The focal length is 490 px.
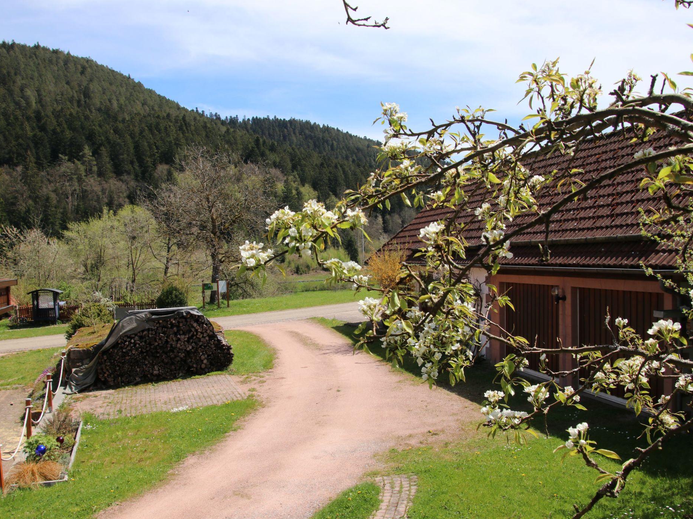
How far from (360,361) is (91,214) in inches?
2167

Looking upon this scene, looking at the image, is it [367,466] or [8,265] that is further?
[8,265]

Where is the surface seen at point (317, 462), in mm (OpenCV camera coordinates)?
(-490, 3369, 8165)

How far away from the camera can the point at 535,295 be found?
11.4m

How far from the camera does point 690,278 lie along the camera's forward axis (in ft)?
17.5

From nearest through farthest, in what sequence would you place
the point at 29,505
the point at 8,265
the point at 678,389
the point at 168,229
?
the point at 678,389 → the point at 29,505 → the point at 168,229 → the point at 8,265

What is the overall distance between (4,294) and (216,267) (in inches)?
541

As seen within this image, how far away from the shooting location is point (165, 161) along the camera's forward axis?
242ft

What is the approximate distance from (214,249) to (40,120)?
65578 millimetres

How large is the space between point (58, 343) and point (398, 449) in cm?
1852

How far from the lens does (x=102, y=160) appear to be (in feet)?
233

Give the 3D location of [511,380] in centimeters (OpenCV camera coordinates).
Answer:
(88, 65, 267)

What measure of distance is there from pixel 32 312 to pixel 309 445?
24.9 m

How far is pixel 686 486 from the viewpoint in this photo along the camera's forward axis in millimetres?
5969

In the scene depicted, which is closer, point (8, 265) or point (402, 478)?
point (402, 478)

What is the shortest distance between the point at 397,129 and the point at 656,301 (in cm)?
733

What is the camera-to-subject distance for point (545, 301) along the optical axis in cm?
1109

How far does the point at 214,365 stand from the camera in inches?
604

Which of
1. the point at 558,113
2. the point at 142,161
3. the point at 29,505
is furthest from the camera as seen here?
the point at 142,161

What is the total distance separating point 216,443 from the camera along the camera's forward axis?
9464 mm

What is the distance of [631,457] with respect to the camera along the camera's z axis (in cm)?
702

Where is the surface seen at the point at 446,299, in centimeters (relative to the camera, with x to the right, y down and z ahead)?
(51, 21, 255)
